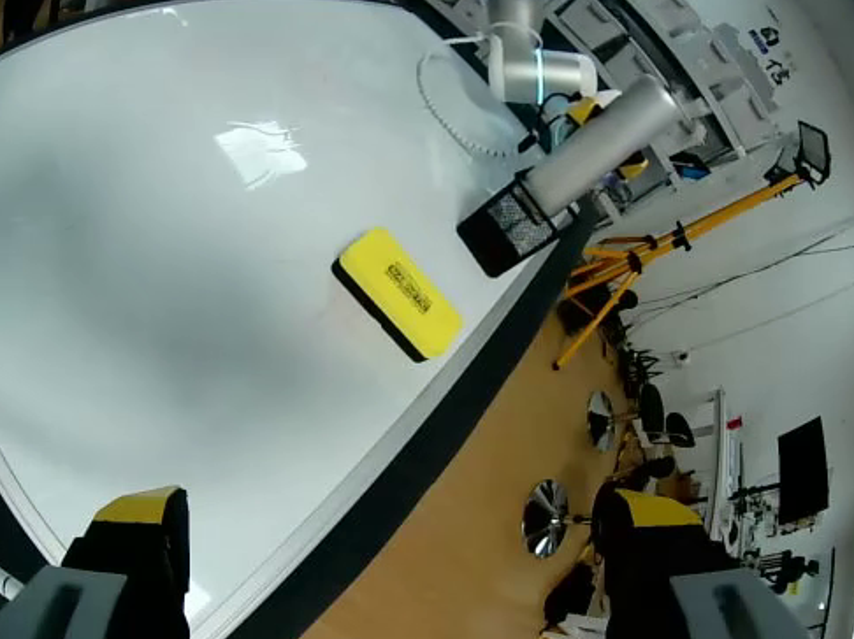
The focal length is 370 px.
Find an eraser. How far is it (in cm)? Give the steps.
Location: (398, 294)
Endpoints: (352, 241), (447, 351)
Span in the image = √((447 − 352)² + (351 − 241)²) = 145 px
True span ≈ 11.3 cm
Depth = focal length × true span ÷ span in the image = 370 × 11.3 ÷ 145 = 28.8 cm
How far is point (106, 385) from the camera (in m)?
0.170
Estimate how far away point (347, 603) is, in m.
0.891
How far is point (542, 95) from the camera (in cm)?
46.4
